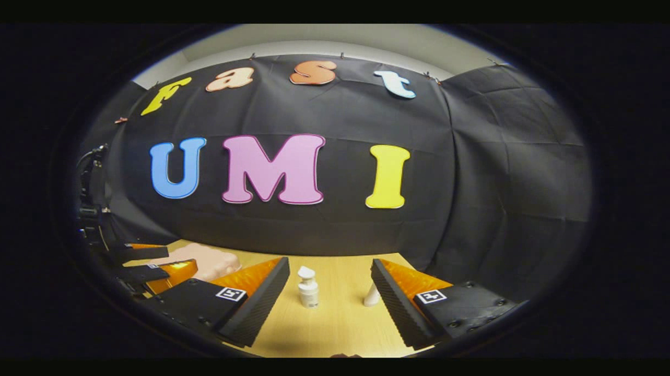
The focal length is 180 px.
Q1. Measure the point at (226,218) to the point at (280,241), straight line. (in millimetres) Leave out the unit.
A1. 234

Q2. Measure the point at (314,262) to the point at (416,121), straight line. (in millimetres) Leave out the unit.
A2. 802

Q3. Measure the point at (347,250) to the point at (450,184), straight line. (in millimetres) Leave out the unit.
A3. 602

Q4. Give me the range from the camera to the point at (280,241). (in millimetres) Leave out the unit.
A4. 609

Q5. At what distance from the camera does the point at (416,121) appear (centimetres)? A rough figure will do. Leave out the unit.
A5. 67

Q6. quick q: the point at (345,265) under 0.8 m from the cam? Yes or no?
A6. Yes

